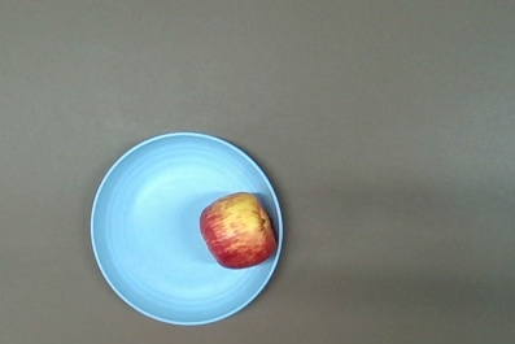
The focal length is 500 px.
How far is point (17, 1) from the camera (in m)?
0.529
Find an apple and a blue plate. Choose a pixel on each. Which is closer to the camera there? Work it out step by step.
Apple: at (236, 226), depth ≈ 46.1 cm
Blue plate: at (152, 255), depth ≈ 54.6 cm
Depths: 46.1 < 54.6
Closer to the camera: apple
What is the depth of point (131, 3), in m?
0.516
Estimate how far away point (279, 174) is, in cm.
52.5
